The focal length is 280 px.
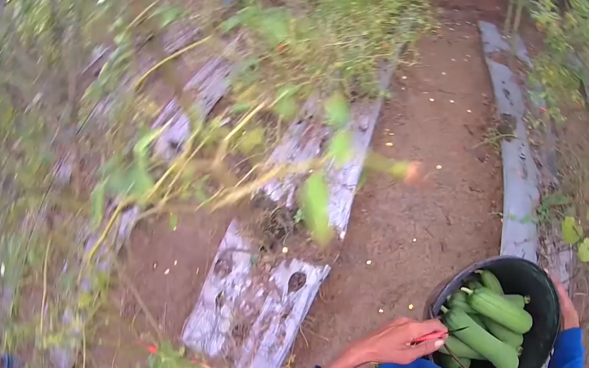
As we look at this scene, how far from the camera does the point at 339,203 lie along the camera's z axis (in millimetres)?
1487

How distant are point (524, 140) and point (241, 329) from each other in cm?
223.8

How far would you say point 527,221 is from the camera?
120.3 cm

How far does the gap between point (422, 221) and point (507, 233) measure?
0.54m

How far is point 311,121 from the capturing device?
72.18 inches

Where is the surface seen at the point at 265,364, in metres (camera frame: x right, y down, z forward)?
(-0.152, 0.856, 1.113)

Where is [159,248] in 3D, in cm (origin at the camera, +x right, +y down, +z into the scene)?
(-92.9, 43.7, 170.1)

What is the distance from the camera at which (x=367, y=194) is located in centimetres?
160.2

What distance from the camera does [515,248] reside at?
3.735 ft

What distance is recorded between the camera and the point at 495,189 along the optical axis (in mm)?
1438

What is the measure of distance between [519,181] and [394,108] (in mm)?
1041

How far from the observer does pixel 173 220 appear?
5.489 ft

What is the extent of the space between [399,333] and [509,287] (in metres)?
0.41

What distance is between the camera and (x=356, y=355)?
1.170 feet

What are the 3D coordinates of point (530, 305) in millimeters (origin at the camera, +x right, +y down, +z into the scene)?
(553, 294, 429)

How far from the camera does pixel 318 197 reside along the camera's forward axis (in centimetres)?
153.5
